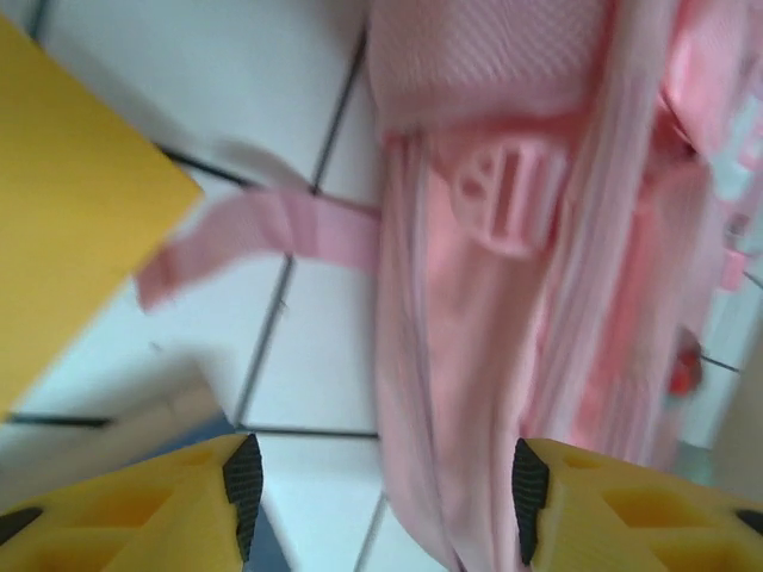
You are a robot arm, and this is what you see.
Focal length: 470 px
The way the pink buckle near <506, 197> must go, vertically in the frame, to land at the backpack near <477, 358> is down.
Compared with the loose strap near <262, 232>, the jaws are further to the right in the image.
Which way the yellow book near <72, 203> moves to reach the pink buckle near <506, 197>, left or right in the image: right.
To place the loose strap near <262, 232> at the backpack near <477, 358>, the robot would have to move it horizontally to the right in the image.
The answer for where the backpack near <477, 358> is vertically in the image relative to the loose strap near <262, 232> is down.
